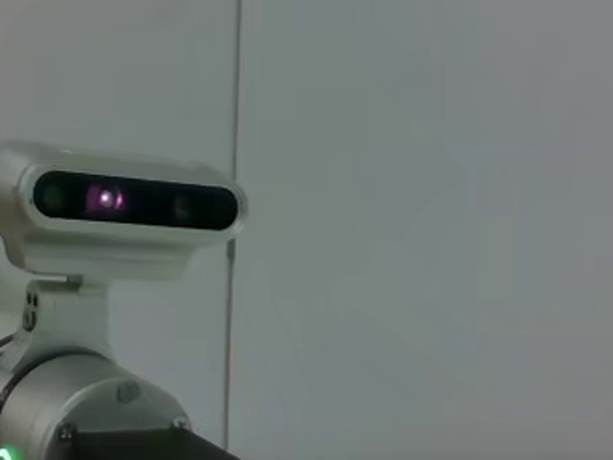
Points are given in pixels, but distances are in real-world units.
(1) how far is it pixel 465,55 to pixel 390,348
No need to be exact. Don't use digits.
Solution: Two hundred two millimetres.
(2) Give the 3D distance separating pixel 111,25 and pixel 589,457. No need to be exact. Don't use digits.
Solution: Four hundred fifty-one millimetres.
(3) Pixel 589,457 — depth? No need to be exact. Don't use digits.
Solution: Eight hundred twenty-four millimetres.
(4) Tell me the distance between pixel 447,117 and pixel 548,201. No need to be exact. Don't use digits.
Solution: Ninety-four millimetres.
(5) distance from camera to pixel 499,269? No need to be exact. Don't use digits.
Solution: Seven hundred eighty-eight millimetres.
